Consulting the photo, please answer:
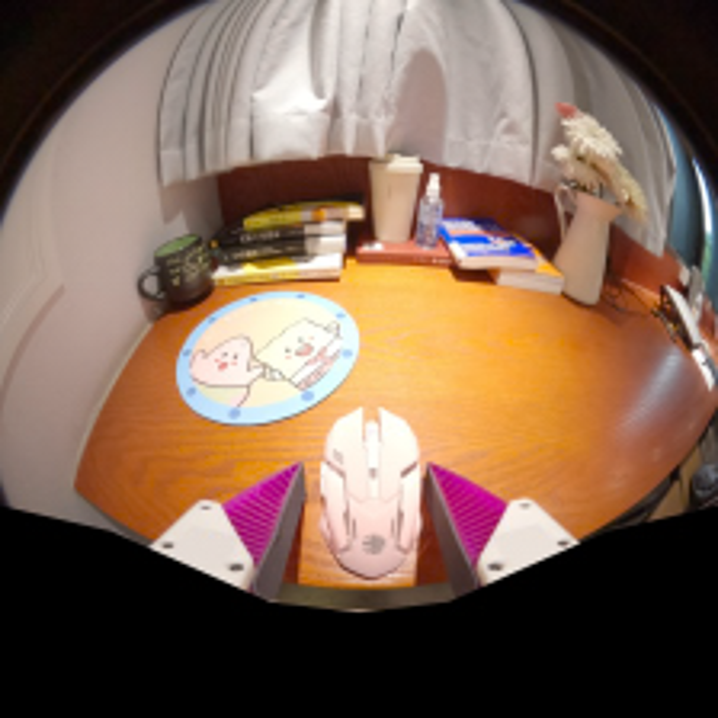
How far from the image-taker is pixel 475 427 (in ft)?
0.755

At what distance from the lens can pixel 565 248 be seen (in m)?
0.392

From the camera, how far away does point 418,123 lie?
13.20 inches

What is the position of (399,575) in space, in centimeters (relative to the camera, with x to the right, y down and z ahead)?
(2.7, 14.6, 14.4)

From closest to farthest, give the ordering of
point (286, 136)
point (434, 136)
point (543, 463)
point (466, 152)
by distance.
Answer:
point (543, 463)
point (286, 136)
point (434, 136)
point (466, 152)

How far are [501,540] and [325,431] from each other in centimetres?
17.7

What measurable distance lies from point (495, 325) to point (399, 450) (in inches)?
9.64

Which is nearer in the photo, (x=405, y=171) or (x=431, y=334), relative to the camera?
(x=431, y=334)

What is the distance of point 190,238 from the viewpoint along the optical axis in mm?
343

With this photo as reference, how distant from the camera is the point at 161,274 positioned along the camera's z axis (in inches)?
12.55

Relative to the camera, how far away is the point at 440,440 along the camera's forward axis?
223mm

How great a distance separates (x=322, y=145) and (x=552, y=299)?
0.441 m

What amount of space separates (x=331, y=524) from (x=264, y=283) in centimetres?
36.5

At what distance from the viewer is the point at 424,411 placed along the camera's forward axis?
24.4cm

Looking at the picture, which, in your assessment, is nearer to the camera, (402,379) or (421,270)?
(402,379)

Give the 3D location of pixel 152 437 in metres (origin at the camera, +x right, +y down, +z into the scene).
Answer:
(-0.206, 0.079, 0.213)

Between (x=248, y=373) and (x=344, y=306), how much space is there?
15.6cm

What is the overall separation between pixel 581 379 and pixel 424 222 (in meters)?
0.342

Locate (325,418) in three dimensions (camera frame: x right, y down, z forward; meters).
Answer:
(-0.030, 0.052, 0.240)

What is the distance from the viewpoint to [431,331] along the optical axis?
326 millimetres

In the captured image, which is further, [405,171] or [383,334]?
[405,171]

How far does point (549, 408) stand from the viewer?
24.0 cm

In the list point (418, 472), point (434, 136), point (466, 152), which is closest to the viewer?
point (418, 472)
